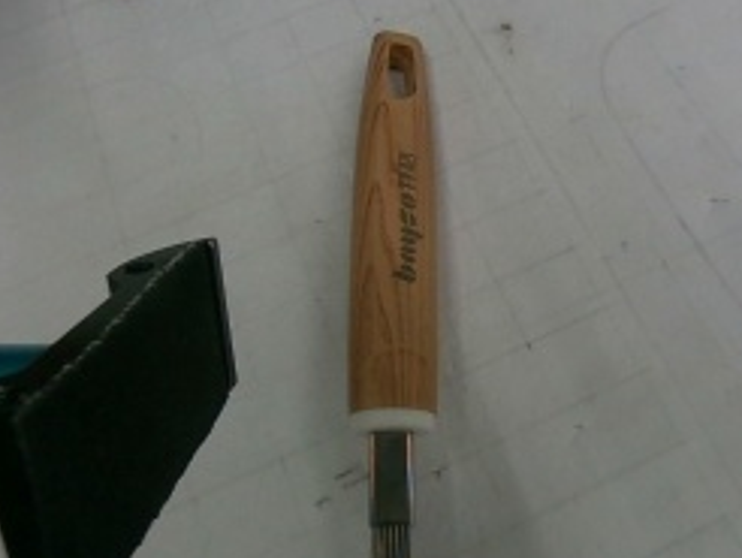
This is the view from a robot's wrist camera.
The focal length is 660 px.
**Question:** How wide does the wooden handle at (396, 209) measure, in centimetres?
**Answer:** 2.1

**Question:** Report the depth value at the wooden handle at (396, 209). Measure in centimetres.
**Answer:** 17.4

